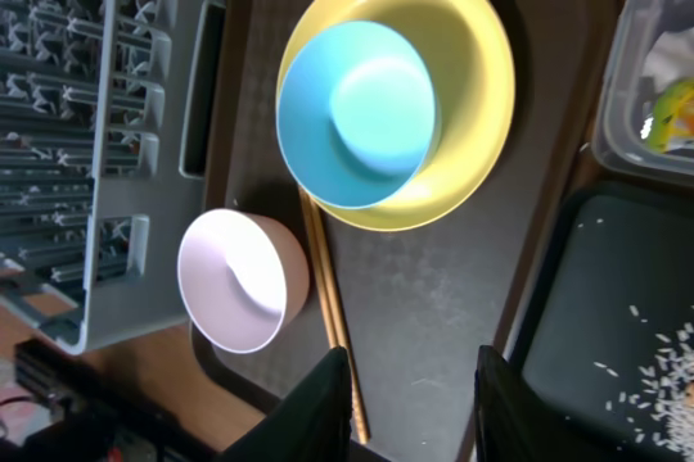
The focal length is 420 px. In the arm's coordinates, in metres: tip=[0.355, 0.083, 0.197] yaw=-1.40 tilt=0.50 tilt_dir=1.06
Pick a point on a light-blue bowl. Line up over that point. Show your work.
Light-blue bowl: at (357, 119)
Going straight down, the gripper lands at: (529, 247)
Gap right in the picture ≈ -0.130 m
Gap up in the picture ≈ 0.091 m
Picture right, in the arm's axes = (cos(yaw), sin(yaw)) = (cos(-1.40), sin(-1.40)) = (0.170, -0.985)
Picture up, in the arm's axes = (-sin(yaw), cos(yaw)) = (0.985, 0.170)
Move = gap right × picture right + gap up × picture up = -0.130 × (0.170, -0.985) + 0.091 × (0.985, 0.170) = (0.068, 0.144) m
Target = tip + move = (0.355, 0.083) + (0.068, 0.144) = (0.423, 0.227) m
Length of the move = √(0.068² + 0.144²) = 0.159 m
Lined up before moving (within 0.02 m)? 0.159 ≥ 0.02, so no
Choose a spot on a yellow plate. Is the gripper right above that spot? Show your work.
Yellow plate: at (453, 30)
Going straight down, the gripper lands at: (529, 247)
Gap right in the picture ≈ -0.055 m
Gap up in the picture ≈ 0.147 m
Picture right, in the arm's axes = (cos(yaw), sin(yaw)) = (cos(-1.40), sin(-1.40)) = (0.170, -0.985)
Picture up, in the arm's axes = (-sin(yaw), cos(yaw)) = (0.985, 0.170)
Move = gap right × picture right + gap up × picture up = -0.055 × (0.170, -0.985) + 0.147 × (0.985, 0.170) = (0.135, 0.079) m
Target = tip + move = (0.355, 0.083) + (0.135, 0.079) = (0.490, 0.162) m
Length of the move = √(0.135² + 0.079²) = 0.156 m
Lined up (within 0.02 m)? 0.156 ≥ 0.02, so no
